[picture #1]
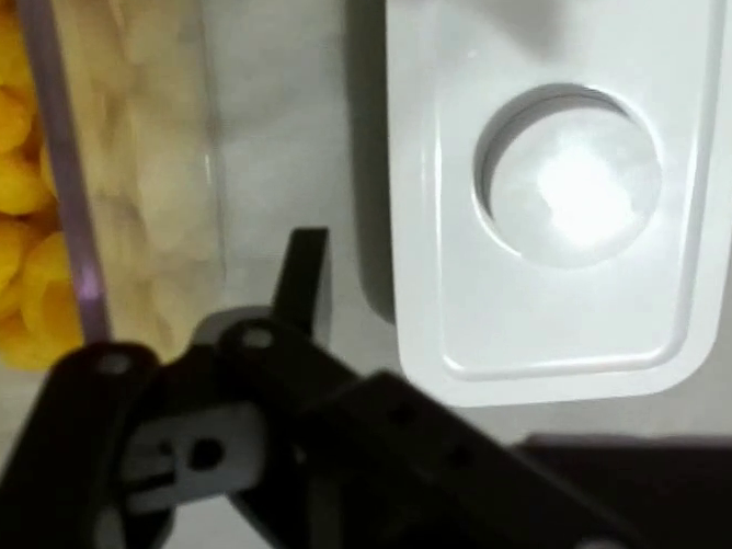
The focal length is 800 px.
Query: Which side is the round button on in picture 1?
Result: right
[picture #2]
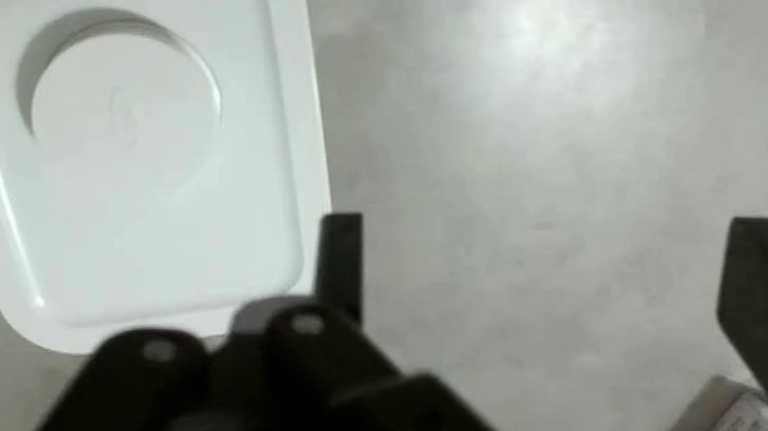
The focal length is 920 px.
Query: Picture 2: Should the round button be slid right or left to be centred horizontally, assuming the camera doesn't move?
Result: right
